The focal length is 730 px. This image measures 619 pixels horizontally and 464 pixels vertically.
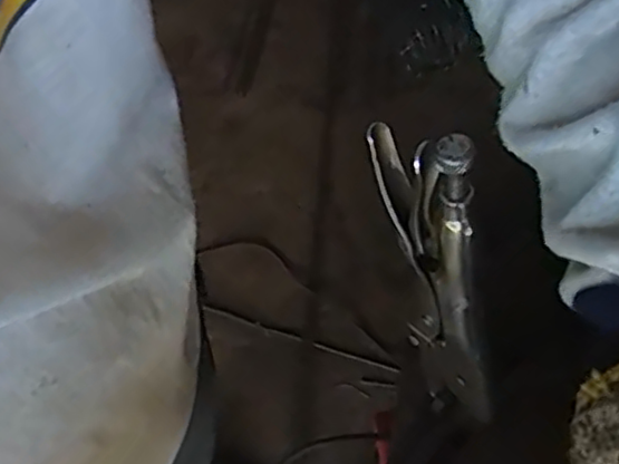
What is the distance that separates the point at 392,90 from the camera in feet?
4.959

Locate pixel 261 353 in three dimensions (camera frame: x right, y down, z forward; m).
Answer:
(-0.083, 0.210, 1.262)

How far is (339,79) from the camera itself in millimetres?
1588

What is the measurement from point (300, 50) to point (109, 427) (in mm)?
1469

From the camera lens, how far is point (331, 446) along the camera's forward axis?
1.214 m

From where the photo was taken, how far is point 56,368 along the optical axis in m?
0.235

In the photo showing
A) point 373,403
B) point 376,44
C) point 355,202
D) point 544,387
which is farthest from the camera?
point 376,44

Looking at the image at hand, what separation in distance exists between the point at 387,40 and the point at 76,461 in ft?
4.611

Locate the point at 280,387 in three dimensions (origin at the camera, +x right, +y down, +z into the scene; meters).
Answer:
(-0.049, 0.265, 1.241)

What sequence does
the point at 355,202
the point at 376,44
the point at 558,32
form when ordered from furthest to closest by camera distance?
the point at 376,44
the point at 355,202
the point at 558,32

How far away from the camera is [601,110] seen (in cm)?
15.7

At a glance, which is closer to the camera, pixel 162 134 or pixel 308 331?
pixel 162 134

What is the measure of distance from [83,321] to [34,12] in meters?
0.101

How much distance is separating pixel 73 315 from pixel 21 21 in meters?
0.095

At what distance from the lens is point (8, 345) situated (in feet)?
0.726

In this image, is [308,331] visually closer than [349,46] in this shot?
Yes

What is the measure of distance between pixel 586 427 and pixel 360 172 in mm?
1268

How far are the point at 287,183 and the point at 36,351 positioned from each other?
1255mm

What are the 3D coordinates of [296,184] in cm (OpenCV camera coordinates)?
(-2.7, -9.6, 146.8)

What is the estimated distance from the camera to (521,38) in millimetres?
189

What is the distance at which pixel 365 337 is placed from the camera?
1.277 meters

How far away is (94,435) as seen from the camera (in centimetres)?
25.2

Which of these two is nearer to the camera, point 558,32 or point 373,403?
point 558,32
